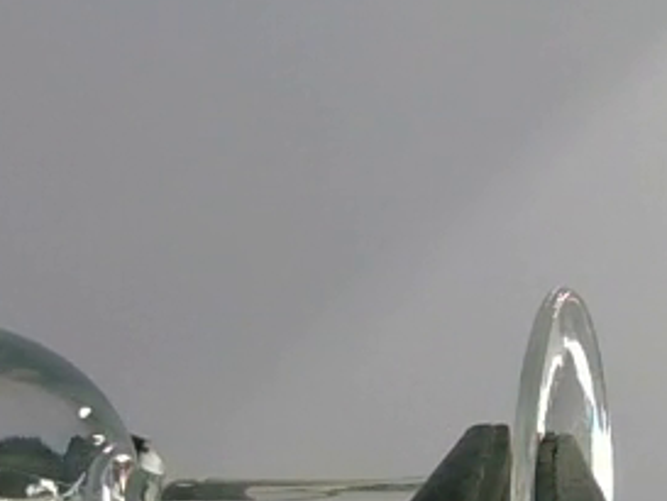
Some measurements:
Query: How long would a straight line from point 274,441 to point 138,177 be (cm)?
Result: ~21.5 cm
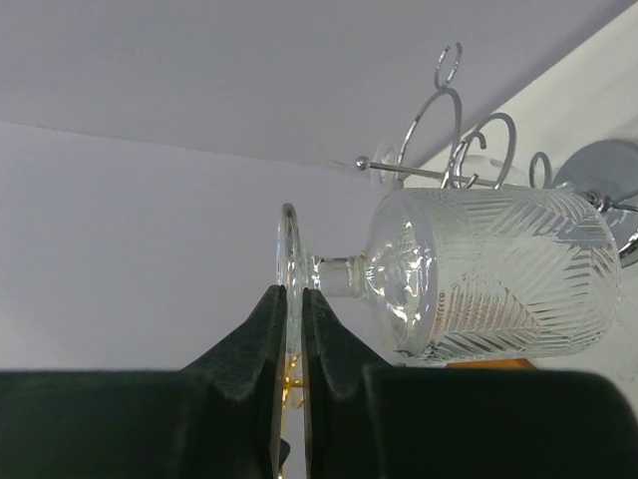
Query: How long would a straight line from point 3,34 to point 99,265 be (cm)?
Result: ~38.8 cm
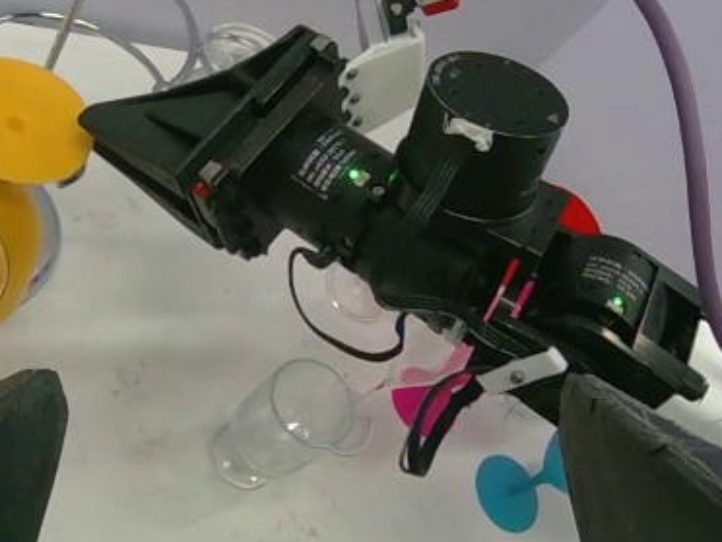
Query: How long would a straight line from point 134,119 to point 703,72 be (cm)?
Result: ~71.5 cm
